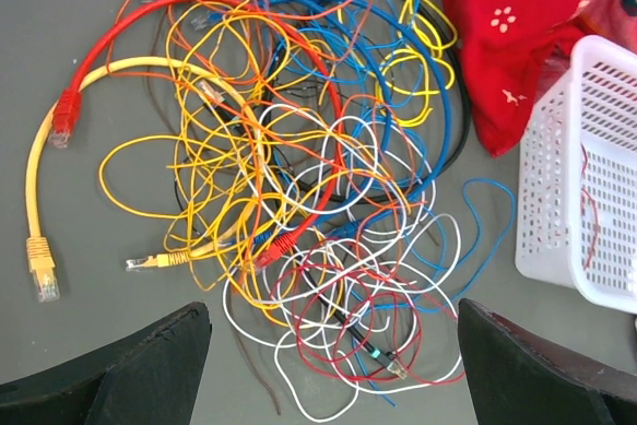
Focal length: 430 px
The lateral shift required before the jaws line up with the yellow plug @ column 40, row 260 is 0.192 meters to the left.
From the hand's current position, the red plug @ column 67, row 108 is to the left.
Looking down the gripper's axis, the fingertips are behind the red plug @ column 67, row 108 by 0.180 meters.
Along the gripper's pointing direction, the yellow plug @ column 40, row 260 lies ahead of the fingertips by 0.094 meters.
